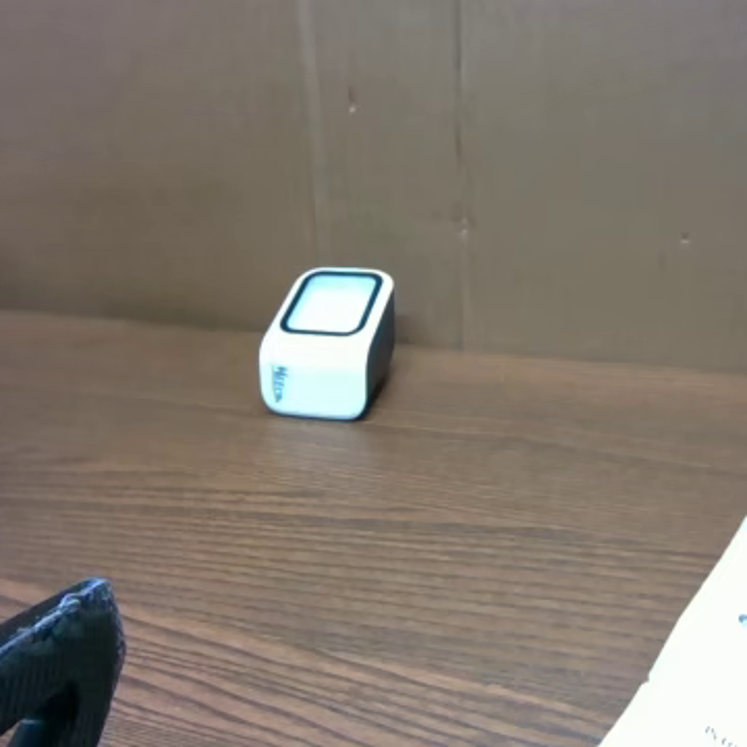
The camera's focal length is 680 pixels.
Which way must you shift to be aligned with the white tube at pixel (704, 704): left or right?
Right, as far as I can tell.
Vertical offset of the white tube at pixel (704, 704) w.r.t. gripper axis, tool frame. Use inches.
The white tube at pixel (704, 704) is 5.9 in down.
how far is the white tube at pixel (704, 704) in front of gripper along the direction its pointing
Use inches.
I'd say 4.2 in.
